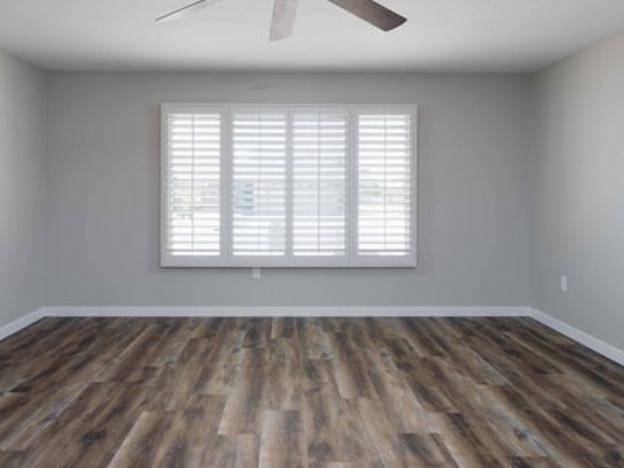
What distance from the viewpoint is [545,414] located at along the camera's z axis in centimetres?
303

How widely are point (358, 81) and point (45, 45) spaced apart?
281cm

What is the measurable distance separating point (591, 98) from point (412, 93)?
1.59 m

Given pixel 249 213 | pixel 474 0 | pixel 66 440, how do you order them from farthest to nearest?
1. pixel 249 213
2. pixel 474 0
3. pixel 66 440

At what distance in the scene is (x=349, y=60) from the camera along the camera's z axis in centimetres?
452

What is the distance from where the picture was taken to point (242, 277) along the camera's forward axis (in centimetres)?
515

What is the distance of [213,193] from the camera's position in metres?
5.01

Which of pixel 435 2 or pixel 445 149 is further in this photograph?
pixel 445 149

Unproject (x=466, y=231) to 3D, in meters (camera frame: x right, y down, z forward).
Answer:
(1.53, -0.04, 5.23)

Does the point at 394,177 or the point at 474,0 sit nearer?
the point at 474,0

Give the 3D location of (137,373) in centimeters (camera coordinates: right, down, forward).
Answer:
(-119, 93, 359)

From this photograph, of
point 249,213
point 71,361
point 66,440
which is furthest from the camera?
point 249,213

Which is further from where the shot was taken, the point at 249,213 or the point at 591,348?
the point at 249,213

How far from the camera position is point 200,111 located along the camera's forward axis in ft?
16.3

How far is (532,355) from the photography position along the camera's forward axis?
408 centimetres

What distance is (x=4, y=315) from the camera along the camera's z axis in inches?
173

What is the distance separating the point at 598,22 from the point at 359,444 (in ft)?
10.4

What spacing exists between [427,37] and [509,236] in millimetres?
2325

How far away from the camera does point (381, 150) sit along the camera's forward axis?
199 inches

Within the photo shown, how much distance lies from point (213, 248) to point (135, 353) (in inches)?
53.3

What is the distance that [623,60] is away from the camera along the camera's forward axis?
3.75m

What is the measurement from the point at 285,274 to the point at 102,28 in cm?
274

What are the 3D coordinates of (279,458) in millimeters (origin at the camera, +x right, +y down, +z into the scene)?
(-156, 1030, 2505)
